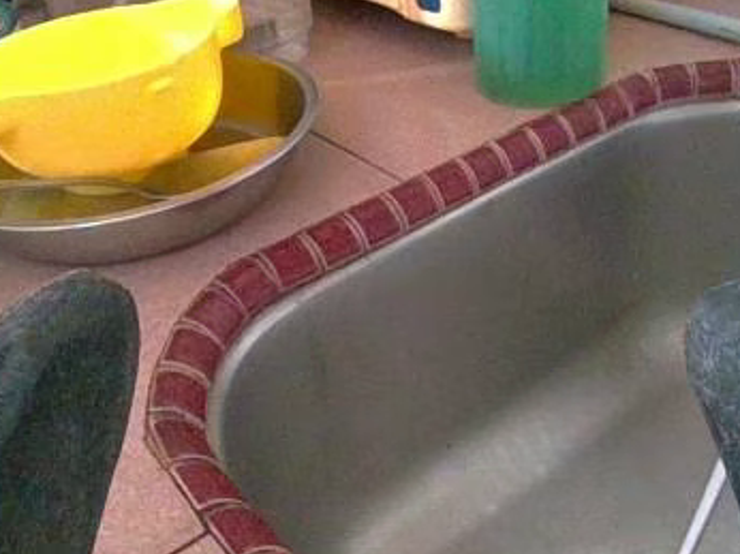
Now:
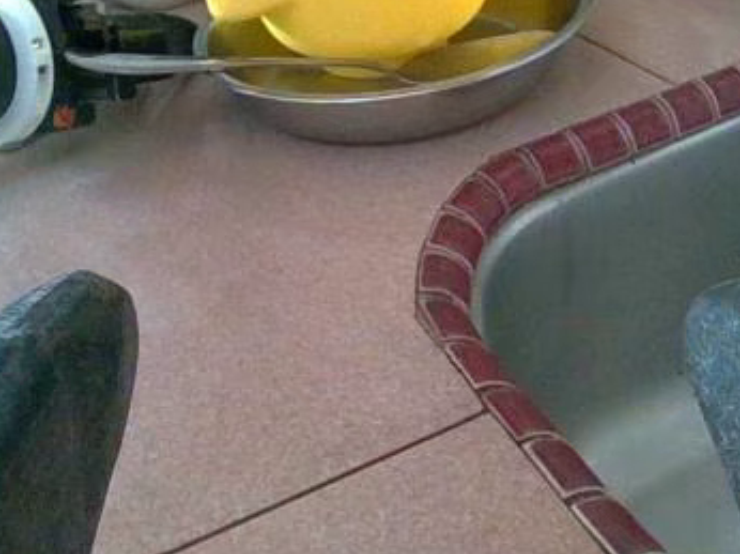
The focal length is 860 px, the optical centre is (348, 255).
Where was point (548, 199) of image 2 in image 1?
[287, 302]
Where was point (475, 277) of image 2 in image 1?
[212, 388]
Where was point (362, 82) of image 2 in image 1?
[103, 199]
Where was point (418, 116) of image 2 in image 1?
[151, 231]
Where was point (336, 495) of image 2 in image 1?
out of view
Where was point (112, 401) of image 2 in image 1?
on the gripper
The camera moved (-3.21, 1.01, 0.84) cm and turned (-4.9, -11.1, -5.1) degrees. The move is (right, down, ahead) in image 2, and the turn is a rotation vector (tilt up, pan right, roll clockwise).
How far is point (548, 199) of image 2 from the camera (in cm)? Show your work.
Match in image 1: (287, 302)
Lens distortion: small
Without the rotation = (287, 302) rotated by (4.9, 11.1, 5.1) degrees = (453, 230)
Parallax in x = 453 − 548 = -95 px
Pixels from centre = 453 − 348 = 105 px
Depth = (focal length × move right − pixels from centre × move ahead) / parallax = (860 × (-3.21) − 105 × 0.84) / (-95) = (-2760.6 − 88.2) / (-95) = -2848.8 / (-95) = 30.0 cm
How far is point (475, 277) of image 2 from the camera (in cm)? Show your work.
Match in image 1: (212, 388)
Lens distortion: small
Without the rotation = (212, 388) rotated by (4.9, 11.1, 5.1) degrees = (372, 307)
Parallax in x = 372 − 475 = -103 px
Pixels from centre = 372 − 348 = 24 px
Depth = (focal length × move right − pixels from centre × move ahead) / parallax = (860 × (-3.21) − 24 × 0.84) / (-103) = (-2760.6 − 20.16) / (-103) = -2780.76 / (-103) = 27.0 cm
